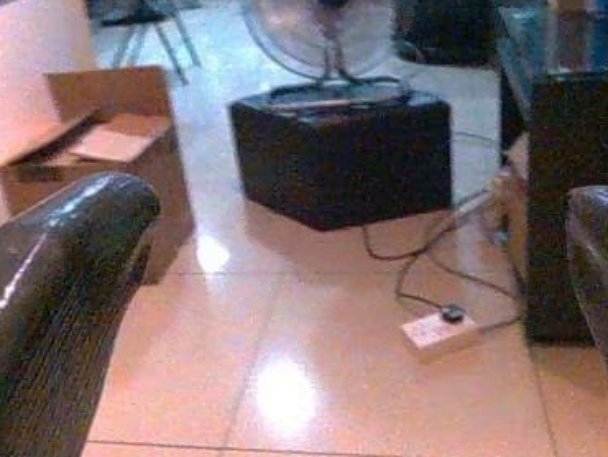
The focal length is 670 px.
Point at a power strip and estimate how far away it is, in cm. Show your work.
Pixel: (434, 337)
Edges: (411, 344), (473, 322)
Size in pixels = √((473 - 411)² + (344 - 322)²) = 66 px
Physical size ≈ 12.2 cm
Depth = focal length · physical size / size in pixels = 670 · 12.2 / 66 = 123.8 cm
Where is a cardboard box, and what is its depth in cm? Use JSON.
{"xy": [28, 170], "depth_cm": 135.7}
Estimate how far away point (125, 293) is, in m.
0.093
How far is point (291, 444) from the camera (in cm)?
102.7
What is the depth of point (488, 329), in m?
1.209
